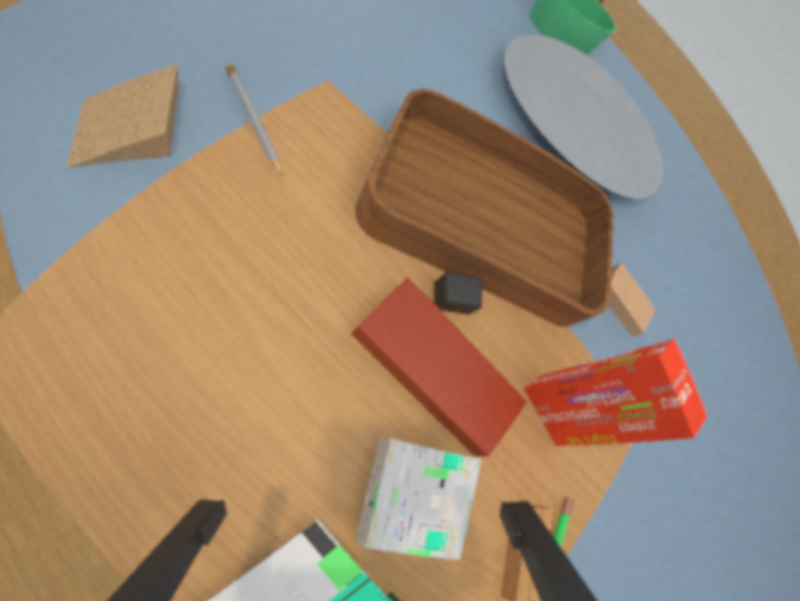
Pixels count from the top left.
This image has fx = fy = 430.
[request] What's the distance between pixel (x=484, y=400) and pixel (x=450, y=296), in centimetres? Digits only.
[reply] 7.2
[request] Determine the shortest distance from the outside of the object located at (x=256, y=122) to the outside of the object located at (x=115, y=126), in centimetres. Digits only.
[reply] 4.1
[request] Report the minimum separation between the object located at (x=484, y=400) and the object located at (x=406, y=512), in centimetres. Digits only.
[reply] 0.6
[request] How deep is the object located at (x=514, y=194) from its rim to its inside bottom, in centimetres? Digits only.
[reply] 3.3
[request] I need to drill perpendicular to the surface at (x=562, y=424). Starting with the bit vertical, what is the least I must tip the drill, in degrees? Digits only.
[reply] 90
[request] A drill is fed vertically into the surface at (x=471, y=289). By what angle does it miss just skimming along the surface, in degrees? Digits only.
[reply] 90
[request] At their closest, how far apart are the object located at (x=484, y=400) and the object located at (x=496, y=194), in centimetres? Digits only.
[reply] 2.6
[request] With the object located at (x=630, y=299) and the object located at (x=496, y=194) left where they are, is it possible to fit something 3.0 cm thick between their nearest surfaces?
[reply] nope
